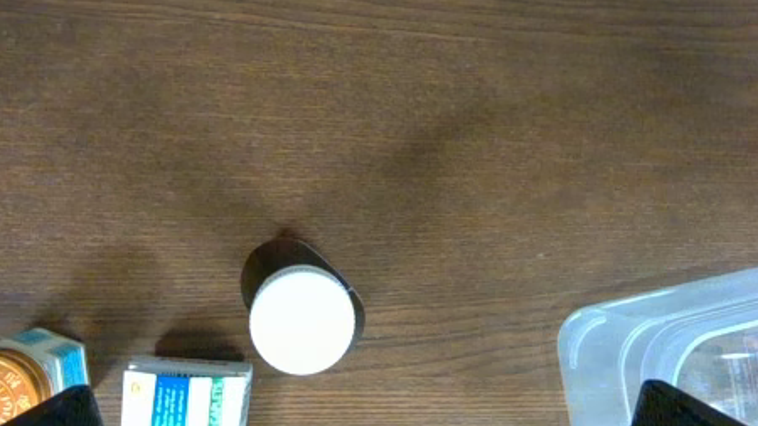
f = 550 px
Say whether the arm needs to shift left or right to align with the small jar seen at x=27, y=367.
left
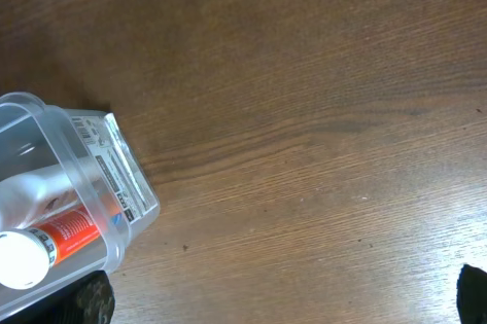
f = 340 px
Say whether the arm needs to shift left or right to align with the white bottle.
left
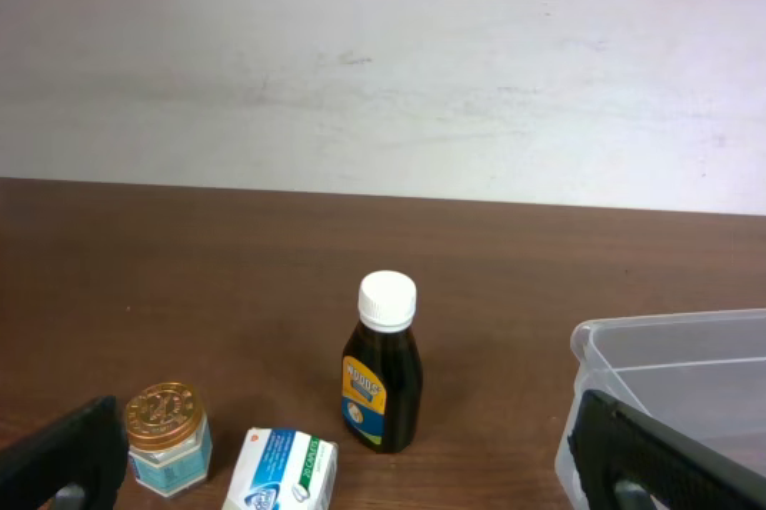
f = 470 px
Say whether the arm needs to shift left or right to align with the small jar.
left
